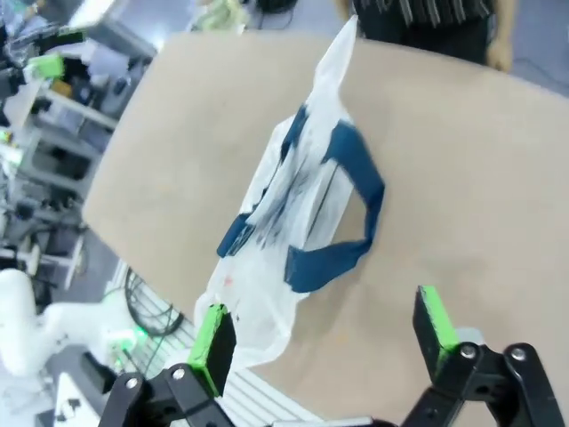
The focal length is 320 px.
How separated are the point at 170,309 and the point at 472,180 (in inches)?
27.74

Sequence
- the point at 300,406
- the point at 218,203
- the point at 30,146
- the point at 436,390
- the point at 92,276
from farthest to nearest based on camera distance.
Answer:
the point at 92,276
the point at 30,146
the point at 218,203
the point at 300,406
the point at 436,390

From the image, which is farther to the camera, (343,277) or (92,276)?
(92,276)

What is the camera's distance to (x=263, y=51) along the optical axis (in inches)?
24.56

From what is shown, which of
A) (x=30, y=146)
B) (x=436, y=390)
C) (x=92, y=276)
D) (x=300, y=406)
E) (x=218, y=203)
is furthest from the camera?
(x=92, y=276)

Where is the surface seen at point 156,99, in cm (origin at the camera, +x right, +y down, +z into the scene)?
(-32.1, -30.0, 71.8)

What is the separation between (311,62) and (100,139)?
2264mm

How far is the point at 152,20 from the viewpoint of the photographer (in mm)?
2525

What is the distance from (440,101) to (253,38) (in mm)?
430

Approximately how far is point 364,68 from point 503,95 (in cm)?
25.4

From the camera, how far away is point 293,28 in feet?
5.911

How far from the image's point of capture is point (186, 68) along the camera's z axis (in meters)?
0.703

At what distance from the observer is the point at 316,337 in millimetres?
460

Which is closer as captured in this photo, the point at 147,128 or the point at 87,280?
the point at 147,128

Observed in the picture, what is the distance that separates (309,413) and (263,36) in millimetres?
741

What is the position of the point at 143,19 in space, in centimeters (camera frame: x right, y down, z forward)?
(-144.6, -204.9, 261.1)

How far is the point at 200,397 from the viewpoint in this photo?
3.25 inches

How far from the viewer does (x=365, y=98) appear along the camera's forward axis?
0.514 meters

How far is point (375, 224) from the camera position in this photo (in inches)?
17.85

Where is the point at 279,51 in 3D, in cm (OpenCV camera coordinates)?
(-1.2, -35.1, 60.7)

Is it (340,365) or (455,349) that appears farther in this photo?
(340,365)

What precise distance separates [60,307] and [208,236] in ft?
1.443

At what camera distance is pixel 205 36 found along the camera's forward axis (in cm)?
70.9
